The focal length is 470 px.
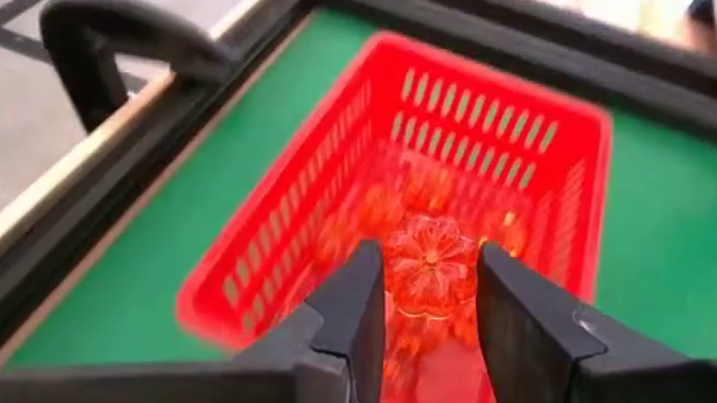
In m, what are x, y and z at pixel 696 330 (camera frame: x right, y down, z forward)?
(0.160, 0.061, 0.212)

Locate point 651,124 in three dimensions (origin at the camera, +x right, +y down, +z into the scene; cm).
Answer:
(20.0, -5.2, 30.4)

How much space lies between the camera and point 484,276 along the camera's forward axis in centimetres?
9.2

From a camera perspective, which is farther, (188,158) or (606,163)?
(188,158)

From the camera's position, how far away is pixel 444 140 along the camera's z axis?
25.8 centimetres

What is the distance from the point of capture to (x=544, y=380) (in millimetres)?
67

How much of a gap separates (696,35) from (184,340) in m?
0.487

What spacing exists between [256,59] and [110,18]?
0.084m

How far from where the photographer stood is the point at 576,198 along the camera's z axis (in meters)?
0.209

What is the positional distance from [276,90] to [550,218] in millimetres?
176

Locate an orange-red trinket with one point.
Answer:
(430, 262)

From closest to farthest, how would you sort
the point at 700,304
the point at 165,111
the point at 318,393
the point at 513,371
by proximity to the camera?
1. the point at 318,393
2. the point at 513,371
3. the point at 700,304
4. the point at 165,111

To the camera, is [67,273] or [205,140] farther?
[205,140]

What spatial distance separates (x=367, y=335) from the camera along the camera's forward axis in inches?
2.84

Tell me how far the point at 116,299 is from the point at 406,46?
17.8cm

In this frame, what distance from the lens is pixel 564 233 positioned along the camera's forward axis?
204 mm

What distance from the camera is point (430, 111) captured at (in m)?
0.252

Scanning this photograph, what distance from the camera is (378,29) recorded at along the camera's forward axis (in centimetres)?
34.6
